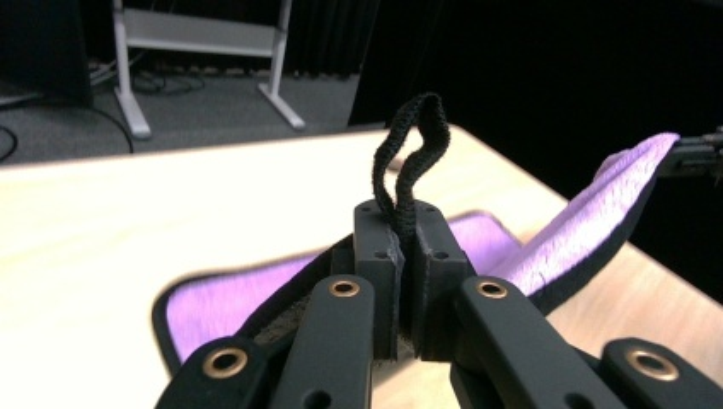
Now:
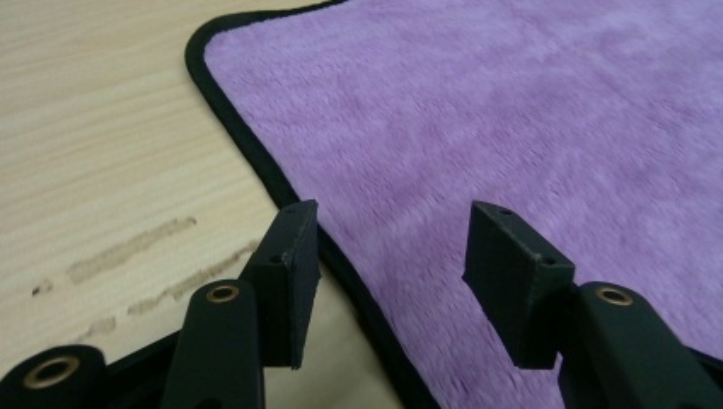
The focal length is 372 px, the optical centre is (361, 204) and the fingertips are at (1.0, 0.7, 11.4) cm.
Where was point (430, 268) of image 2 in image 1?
out of view
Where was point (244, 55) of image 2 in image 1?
[197, 311]
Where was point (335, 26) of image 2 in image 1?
[267, 286]
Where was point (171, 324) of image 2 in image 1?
out of view
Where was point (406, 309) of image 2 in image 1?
out of view
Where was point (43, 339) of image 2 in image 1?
out of view
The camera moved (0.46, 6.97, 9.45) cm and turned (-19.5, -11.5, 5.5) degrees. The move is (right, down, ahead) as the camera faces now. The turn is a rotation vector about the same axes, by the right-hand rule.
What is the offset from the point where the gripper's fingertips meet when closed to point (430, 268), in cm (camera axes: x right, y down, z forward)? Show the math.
Match in image 1: out of view, so can't triangulate
Estimated depth ≈ 14.3 cm
Right of the camera = (x − centre x) × depth / focal length = (430 − 361) × 14.3 / 372 = 2.7 cm
Down from the camera = (y − centre y) × depth / focal length = (268 − 204) × 14.3 / 372 = 2.5 cm
Offset = (right, down, depth) − fingertips = (2.7, 2.5, 14.3) − (1.0, 0.7, 11.4) = (1.7, 1.8, 2.9) cm
Between the fingers? no
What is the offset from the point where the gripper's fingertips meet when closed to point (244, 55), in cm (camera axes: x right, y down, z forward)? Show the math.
Match in image 1: (197, 311)
Lens distortion: small
With the camera's turn undone = (197, 311) rotated by (19.5, 11.5, -5.5) degrees = (289, 189)
Parallax in y = 189 − 55 = 134 px
Pixels from centre = 189 − 204 = -15 px
Depth = (focal length × move down − pixels from centre × move ahead) / parallax = (372 × 6.97 − (-15) × 9.45) / 134 = (2592.84 − (-141.75)) / 134 = 2734.59 / 134 = 20.4 cm
Right of the camera ≈ -6.5 cm
Down from the camera ≈ -8.3 cm
Offset = (right, down, depth) − fingertips = (-6.5, -8.3, 20.4) − (1.0, 0.7, 11.4) = (-7.5, -9.0, 9.0) cm
Between the fingers? no
